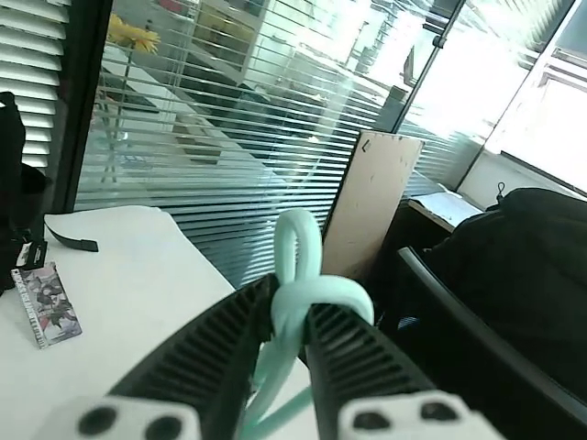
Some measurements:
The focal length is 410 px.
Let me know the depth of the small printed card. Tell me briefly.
Approximately 506 mm.
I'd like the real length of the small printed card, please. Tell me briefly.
95 mm end to end.
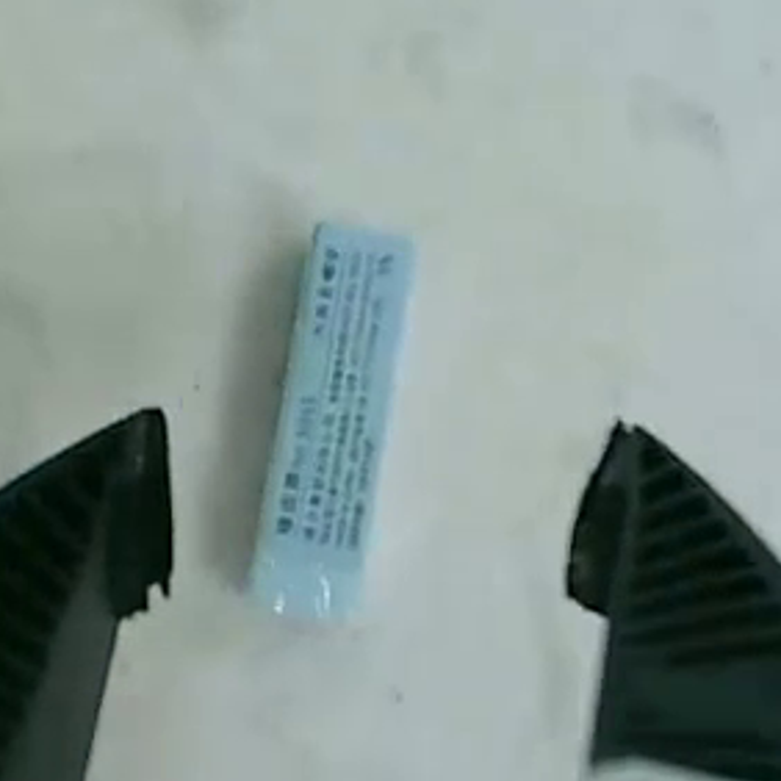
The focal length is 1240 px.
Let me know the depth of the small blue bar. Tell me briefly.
Approximately 180 mm.
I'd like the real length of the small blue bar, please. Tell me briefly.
57 mm end to end.
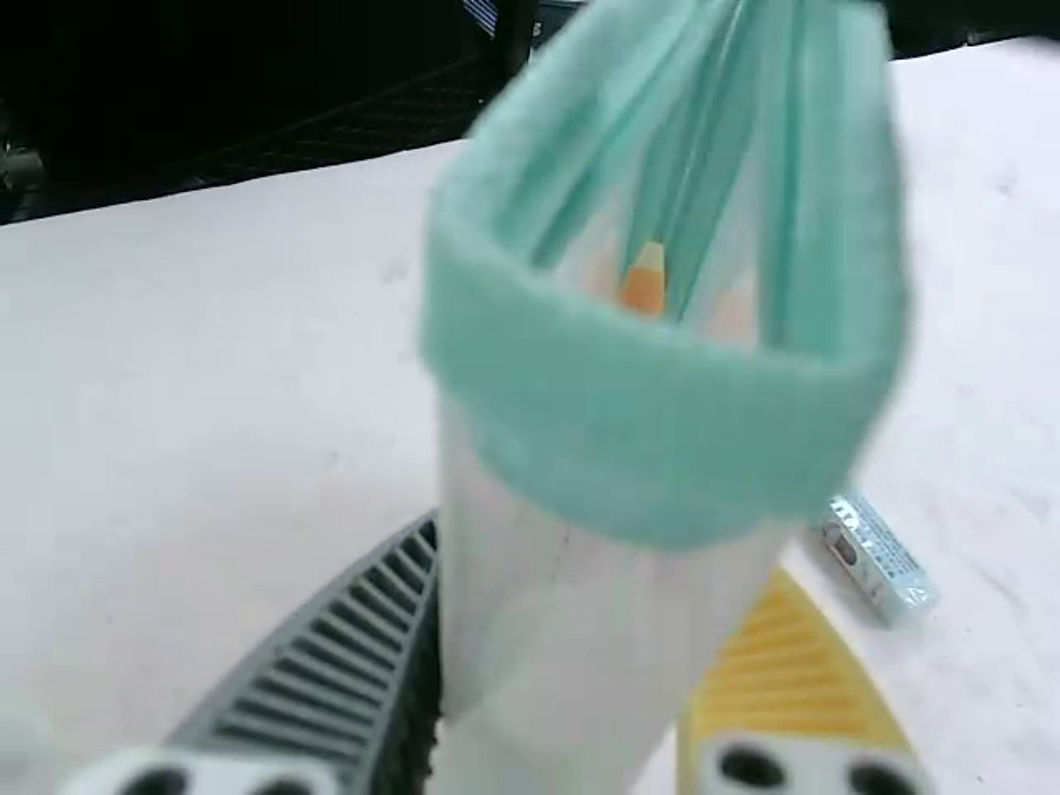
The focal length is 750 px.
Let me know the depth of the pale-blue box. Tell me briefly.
Approximately 245 mm.
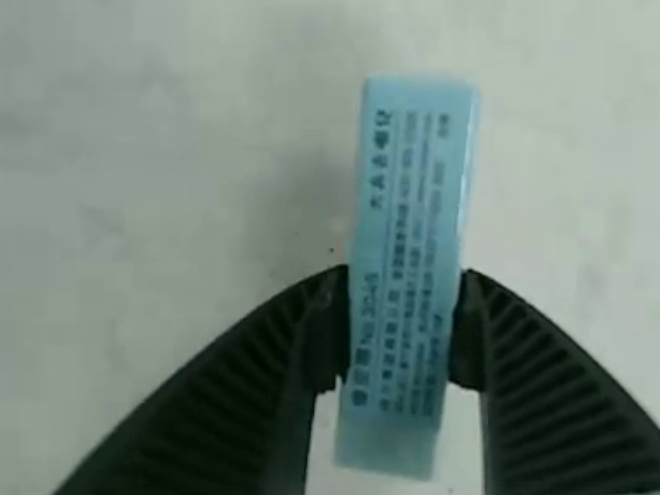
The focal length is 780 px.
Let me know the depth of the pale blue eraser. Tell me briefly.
Approximately 119 mm.
